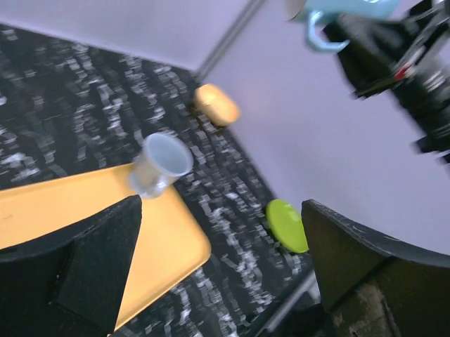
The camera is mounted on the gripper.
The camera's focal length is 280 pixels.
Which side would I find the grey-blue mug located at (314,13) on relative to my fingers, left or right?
Right.
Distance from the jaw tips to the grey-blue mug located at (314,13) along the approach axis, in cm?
Approx. 21.5 centimeters.
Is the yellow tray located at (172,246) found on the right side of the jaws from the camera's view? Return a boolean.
False
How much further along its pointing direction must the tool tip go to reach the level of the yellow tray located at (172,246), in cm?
Approx. 12.1 centimeters.
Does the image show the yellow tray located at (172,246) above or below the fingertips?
Below.
